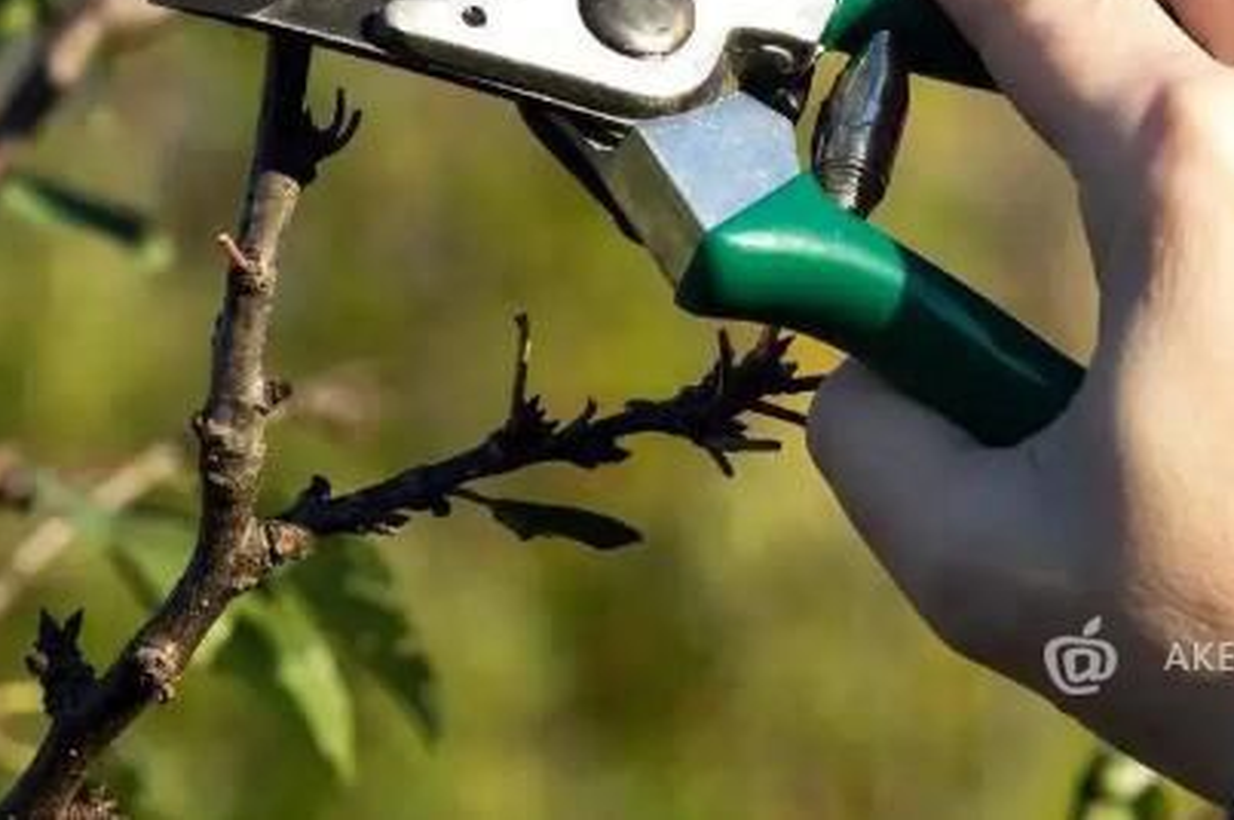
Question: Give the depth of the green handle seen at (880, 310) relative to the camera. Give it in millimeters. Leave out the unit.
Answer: 624

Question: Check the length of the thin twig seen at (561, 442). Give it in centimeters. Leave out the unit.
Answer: 8.1

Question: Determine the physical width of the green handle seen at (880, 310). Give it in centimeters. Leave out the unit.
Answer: 1.7

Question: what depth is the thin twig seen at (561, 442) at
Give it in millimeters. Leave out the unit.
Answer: 599

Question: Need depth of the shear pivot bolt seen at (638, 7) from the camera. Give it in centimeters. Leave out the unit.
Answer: 65.1

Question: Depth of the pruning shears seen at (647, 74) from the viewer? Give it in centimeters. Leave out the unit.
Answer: 64.8

